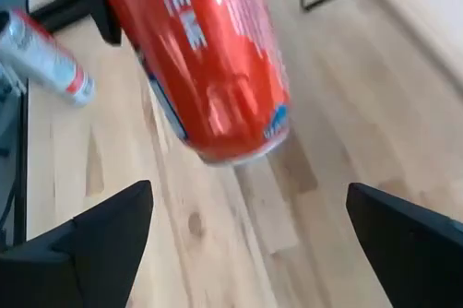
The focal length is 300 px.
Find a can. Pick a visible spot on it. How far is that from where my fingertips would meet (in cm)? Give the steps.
Where the fingertips would meet: at (258, 193), depth ≈ 10.9 cm
Can: at (204, 59), depth ≈ 11.9 cm
Ahead = object depth - fingertip depth = 11.9 - 10.9 = 1.0 cm
Right of the fingertips ≈ -2.1 cm
Down from the fingertips ≈ -5.2 cm
Straight-line distance = sqrt(ahead^2 + right^2 + down^2) = sqrt(1.0^2 + (-2.1)^2 + (-5.2)^2) = 5.7 cm
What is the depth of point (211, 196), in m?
0.37
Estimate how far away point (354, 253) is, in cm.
30.4
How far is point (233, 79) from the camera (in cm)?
12.3
